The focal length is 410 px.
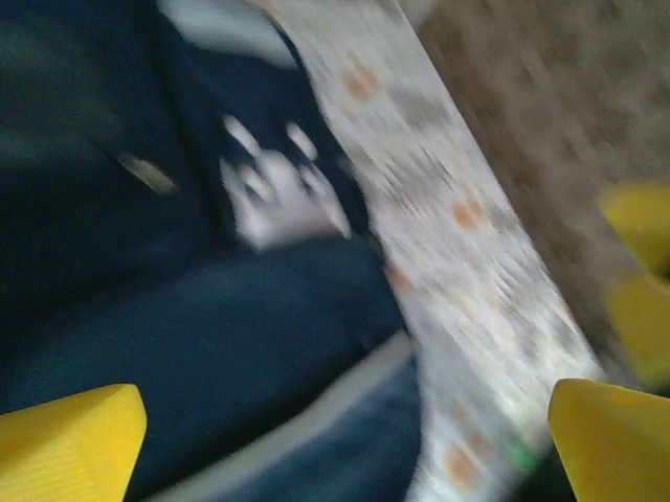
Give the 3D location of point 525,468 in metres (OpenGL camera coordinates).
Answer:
(0.220, -0.256, -0.477)

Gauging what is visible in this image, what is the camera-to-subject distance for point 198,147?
9.69 inches

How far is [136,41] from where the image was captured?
24.4 centimetres

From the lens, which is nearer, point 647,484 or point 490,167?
point 647,484

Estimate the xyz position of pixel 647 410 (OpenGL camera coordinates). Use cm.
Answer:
(5.6, -2.9, -7.3)

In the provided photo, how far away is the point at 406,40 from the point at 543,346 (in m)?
0.544

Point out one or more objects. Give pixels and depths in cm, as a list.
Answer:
- bag [199,324]: 21.9 cm

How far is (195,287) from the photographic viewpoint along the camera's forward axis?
22.1cm

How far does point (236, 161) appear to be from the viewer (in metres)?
0.259

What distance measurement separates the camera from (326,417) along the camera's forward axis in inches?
9.28

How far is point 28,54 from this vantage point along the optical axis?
216mm

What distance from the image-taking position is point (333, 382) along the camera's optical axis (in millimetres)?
254

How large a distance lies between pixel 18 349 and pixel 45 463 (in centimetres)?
14.5

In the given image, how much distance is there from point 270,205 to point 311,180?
56 mm

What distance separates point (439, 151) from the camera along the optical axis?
0.624m

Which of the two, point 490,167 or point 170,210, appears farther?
point 490,167

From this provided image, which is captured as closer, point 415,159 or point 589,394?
point 589,394

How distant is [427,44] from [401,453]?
0.742m
